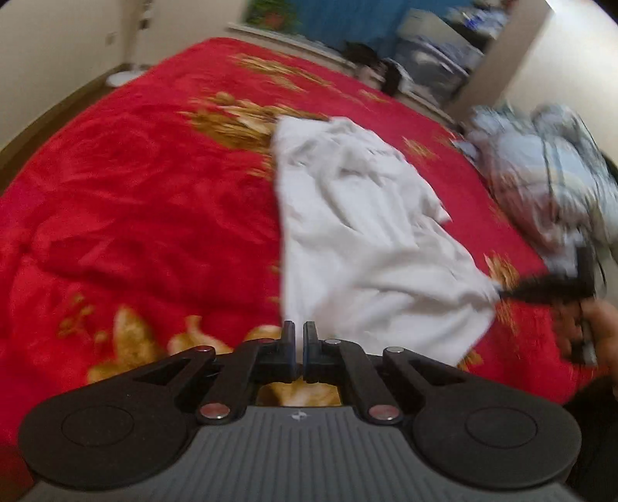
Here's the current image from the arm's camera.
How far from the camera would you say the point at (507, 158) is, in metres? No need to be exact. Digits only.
0.93
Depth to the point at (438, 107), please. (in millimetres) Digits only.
2028
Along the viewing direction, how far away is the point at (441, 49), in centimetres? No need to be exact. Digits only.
162
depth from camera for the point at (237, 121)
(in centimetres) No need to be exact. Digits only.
50
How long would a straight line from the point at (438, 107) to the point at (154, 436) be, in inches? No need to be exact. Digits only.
105
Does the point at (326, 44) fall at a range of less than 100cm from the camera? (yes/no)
No.
